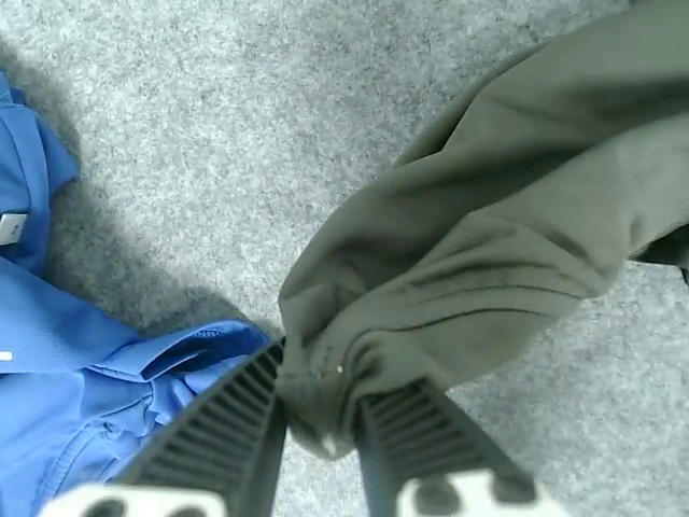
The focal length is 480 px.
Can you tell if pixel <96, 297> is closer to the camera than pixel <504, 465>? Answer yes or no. no
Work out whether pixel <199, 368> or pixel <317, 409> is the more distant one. pixel <199, 368>
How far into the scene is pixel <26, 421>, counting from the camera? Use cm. 23.1 cm
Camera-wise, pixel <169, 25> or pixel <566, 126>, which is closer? pixel <566, 126>
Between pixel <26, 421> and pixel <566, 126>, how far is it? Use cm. 26.4 cm
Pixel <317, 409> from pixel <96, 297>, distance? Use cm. 19.2 cm
